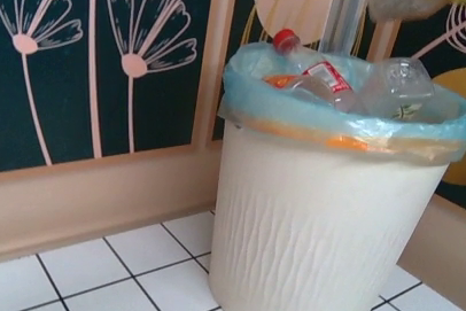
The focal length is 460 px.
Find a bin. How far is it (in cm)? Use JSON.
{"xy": [315, 219], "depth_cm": 44.0}
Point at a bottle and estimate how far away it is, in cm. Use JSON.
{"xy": [315, 78], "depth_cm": 44.4}
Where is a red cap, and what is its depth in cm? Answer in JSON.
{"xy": [285, 40], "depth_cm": 57.6}
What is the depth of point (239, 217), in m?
0.496
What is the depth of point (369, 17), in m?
0.773
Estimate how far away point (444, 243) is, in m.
0.723
